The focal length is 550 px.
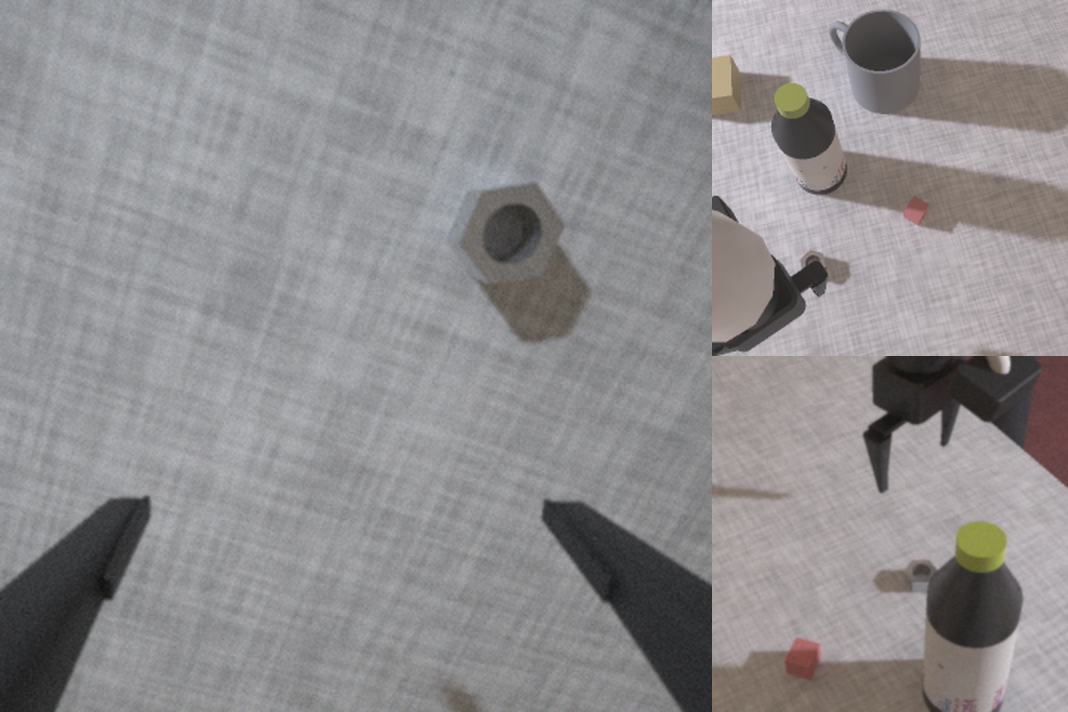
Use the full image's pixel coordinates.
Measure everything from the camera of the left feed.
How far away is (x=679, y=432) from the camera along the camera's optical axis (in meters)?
0.195

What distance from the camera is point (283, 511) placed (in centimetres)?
18.8

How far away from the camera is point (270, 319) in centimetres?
16.8

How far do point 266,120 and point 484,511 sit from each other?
145 millimetres

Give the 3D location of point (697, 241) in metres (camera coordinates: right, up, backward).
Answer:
(0.102, 0.035, -0.176)

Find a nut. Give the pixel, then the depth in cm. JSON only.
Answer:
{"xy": [530, 242], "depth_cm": 16.2}

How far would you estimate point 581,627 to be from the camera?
216 mm

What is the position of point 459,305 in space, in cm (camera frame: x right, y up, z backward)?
(3.1, 1.6, -17.4)

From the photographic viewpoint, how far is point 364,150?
0.516 feet

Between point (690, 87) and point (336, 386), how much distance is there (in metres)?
0.133

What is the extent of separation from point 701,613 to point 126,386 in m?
0.151

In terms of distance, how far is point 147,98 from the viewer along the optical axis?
146 mm

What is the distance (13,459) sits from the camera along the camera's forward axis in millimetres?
172

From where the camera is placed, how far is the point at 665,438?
19.6 centimetres
